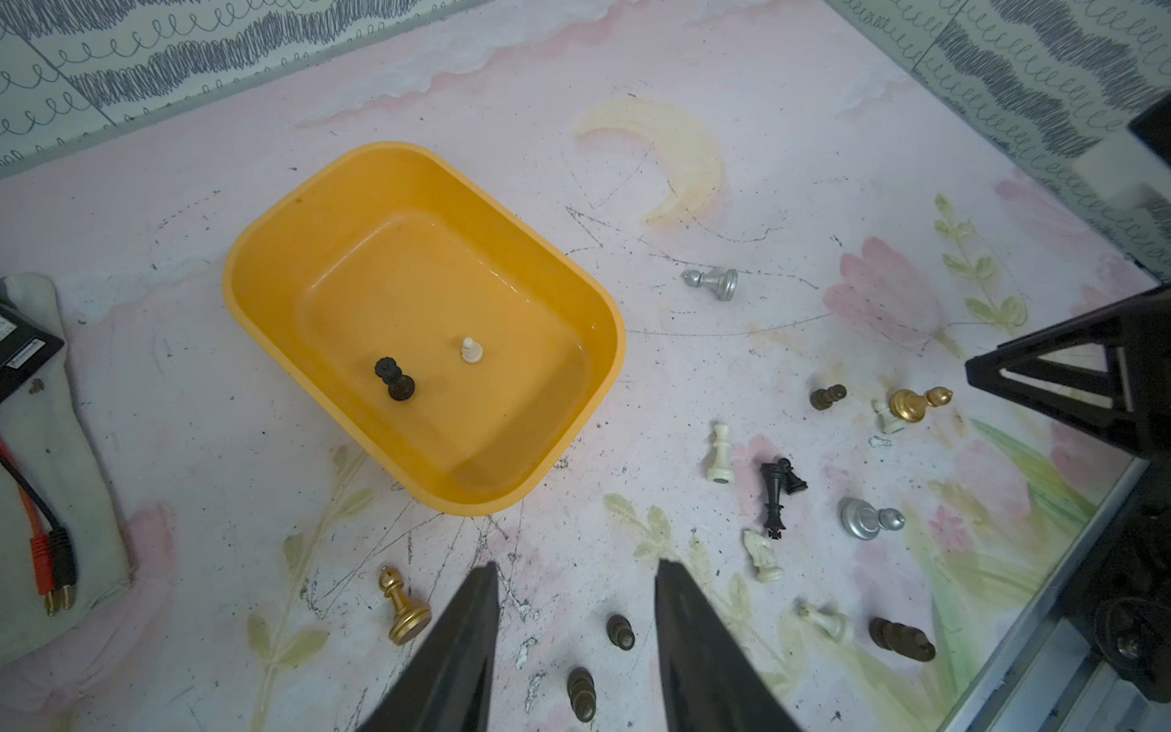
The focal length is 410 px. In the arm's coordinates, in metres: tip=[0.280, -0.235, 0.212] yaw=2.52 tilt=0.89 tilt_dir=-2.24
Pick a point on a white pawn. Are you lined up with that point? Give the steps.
White pawn: pixel (469, 351)
Spot straight below the gripper: (562, 564)
Offset right in the picture ≈ -0.071 m
Offset up in the picture ≈ 0.136 m
Picture right, in the arm's axes = (cos(yaw), sin(yaw)) = (cos(2.52), sin(2.52)) = (-0.813, 0.582)
Picture up, in the arm's axes = (-sin(yaw), cos(yaw)) = (-0.582, -0.813)
Move = offset right × picture right + offset up × picture up = -0.071 × (-0.813, 0.582) + 0.136 × (-0.582, -0.813) = (-0.021, -0.152) m
New position = tip + move = (0.280, -0.235) + (-0.021, -0.152) = (0.259, -0.387) m
Distance to move = √((-0.021)² + (-0.152)²) = 0.153 m
Lined up (within 0.02 m)? 0.153 ≥ 0.02, so no
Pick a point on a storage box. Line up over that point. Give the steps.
Storage box: pixel (404, 274)
Spot straight below the gripper: (562, 564)
Offset right in the picture ≈ -0.130 m
Offset up in the picture ≈ 0.198 m
Picture right, in the arm's axes = (cos(yaw), sin(yaw)) = (cos(2.52), sin(2.52)) = (-0.813, 0.582)
Picture up, in the arm's axes = (-sin(yaw), cos(yaw)) = (-0.582, -0.813)
Move = offset right × picture right + offset up × picture up = -0.130 × (-0.813, 0.582) + 0.198 × (-0.582, -0.813) = (-0.010, -0.237) m
New position = tip + move = (0.280, -0.235) + (-0.010, -0.237) = (0.270, -0.472) m
Distance to move = √((-0.010)² + (-0.237)²) = 0.237 m
Already lined up (within 0.02 m)? 0.237 ≥ 0.02, so no
